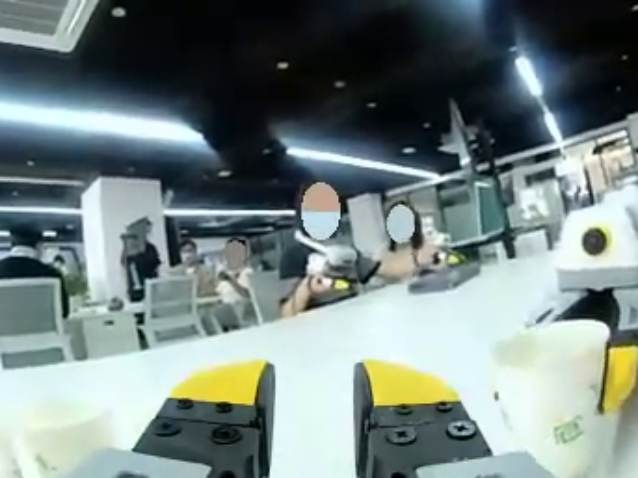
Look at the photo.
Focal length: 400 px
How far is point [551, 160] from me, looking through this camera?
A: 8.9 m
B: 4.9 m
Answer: B: 4.9 m
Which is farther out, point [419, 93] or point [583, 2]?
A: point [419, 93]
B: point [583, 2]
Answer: A: point [419, 93]
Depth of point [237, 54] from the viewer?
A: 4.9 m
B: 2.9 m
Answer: B: 2.9 m
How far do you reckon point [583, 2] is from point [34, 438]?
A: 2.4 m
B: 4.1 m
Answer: B: 4.1 m
